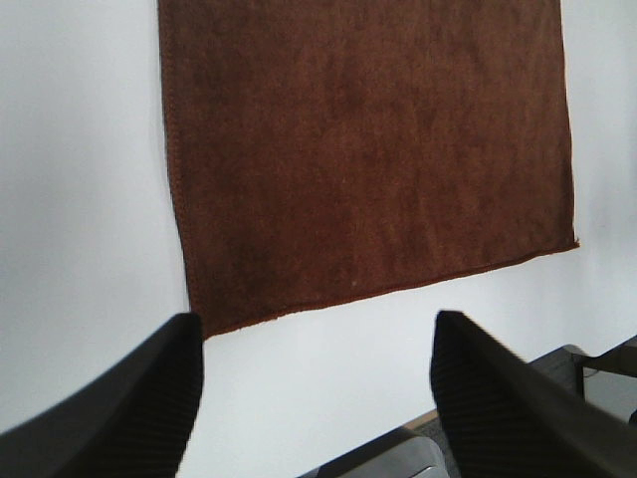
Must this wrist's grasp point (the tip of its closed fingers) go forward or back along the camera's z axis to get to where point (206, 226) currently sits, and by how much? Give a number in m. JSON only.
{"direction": "forward", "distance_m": 0.095}

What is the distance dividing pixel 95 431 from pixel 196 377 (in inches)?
1.71

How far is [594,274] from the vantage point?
423 millimetres

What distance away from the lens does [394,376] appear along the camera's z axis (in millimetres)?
282

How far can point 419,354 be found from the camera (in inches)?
11.59

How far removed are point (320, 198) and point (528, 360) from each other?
0.221m

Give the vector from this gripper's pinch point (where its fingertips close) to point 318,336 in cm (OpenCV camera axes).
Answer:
(0.1, 2.9, 13.0)

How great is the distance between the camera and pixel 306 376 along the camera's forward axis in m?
0.246

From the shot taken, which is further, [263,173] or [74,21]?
[263,173]

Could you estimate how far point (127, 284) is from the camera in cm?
19.7

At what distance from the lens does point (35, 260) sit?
0.586 ft

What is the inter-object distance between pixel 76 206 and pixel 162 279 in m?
0.044

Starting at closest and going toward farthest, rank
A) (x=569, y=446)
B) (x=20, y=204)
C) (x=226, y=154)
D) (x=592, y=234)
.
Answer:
(x=569, y=446), (x=20, y=204), (x=226, y=154), (x=592, y=234)

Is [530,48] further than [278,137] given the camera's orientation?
Yes

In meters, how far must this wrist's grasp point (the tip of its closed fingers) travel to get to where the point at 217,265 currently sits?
0.108

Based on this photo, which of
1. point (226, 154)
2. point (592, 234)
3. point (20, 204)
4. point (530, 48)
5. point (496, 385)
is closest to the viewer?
point (496, 385)

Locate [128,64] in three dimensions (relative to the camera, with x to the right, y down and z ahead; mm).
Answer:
(-76, -62, 201)

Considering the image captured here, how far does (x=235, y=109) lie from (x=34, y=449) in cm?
18.0

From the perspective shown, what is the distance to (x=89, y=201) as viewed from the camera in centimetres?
19.0

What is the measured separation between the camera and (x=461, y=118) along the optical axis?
0.322 m

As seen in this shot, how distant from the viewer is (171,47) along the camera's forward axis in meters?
0.211

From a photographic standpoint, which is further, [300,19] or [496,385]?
[300,19]

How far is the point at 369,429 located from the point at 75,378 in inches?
6.16

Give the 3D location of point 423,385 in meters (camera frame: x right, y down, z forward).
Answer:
(0.064, 0.101, 0.296)

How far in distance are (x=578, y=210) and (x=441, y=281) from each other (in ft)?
0.584

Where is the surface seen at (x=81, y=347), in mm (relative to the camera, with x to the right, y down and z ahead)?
(-88, 49, 186)

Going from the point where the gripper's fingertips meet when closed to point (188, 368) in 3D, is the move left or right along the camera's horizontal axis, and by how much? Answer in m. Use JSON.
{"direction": "left", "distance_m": 0.028}
